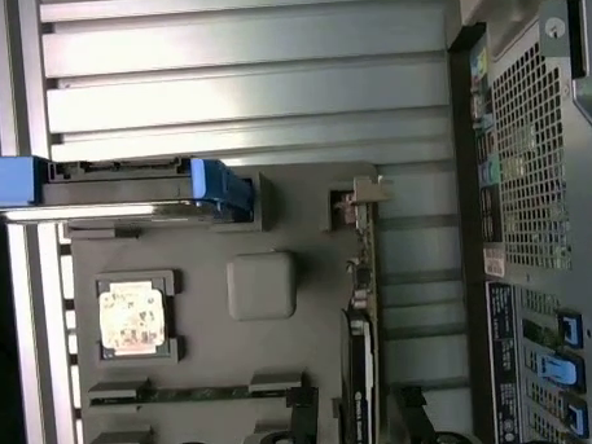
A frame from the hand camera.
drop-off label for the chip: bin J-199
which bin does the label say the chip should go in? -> bin J-199
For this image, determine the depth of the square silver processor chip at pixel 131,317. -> The square silver processor chip at pixel 131,317 sits about 35.2 centimeters away.
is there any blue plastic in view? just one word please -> yes
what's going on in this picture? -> a grey holder with computer parts in it sits on a ridged metal surface, with a computer case along the right side.
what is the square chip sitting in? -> the square chip is sitting in a slot in the grey holder.
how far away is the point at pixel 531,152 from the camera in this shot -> It's roughly 25.5 centimeters from the lens.
